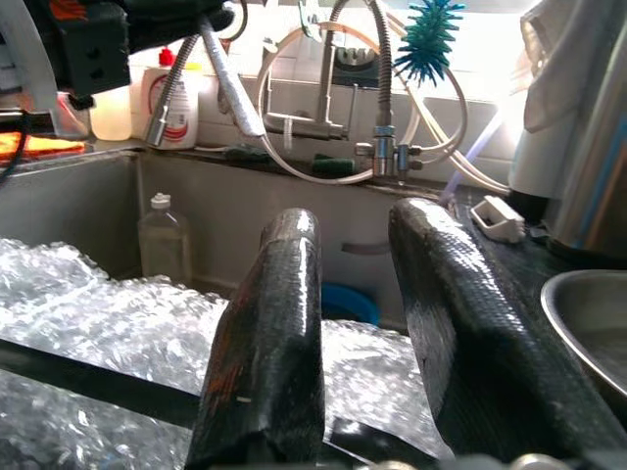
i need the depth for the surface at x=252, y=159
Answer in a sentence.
The z-distance from the camera to the surface at x=252, y=159 is 24.4 inches.
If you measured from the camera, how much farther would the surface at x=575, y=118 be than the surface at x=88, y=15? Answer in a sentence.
The distance from the camera to the surface at x=575, y=118 exceeds that to the surface at x=88, y=15 by 8.4 inches.
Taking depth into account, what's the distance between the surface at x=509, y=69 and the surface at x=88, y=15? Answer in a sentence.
In the real scene, the surface at x=509, y=69 and the surface at x=88, y=15 are separated by 20.1 inches, point to point.
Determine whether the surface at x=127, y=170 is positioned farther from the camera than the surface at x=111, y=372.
Yes
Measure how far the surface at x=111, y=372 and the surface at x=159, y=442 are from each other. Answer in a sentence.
The distance separating the surface at x=111, y=372 and the surface at x=159, y=442 is roughly 1.4 inches.
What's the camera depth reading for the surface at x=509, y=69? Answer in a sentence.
In this image, the depth of the surface at x=509, y=69 is roughly 19.9 inches.
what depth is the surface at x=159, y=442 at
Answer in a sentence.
From where the picture was taken, the surface at x=159, y=442 is about 4.9 inches away.
